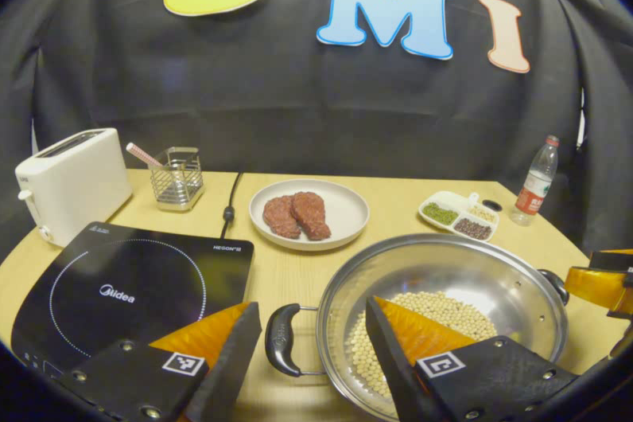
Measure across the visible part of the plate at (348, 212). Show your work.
Actual span ≈ 21.7 cm
Edges: (250, 214), (369, 214)
Span in the image = 369 - 250 = 119 px
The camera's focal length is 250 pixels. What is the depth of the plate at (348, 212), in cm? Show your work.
Distance from the camera = focal length · actual span / span in the image = 250 · 21.7 / 119 = 45.6 cm
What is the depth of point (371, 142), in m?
0.647
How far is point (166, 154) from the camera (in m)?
0.479
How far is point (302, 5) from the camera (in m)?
0.482
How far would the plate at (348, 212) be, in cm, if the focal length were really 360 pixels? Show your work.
Distance from the camera = focal length · actual span / span in the image = 360 · 21.7 / 119 = 65.6 cm
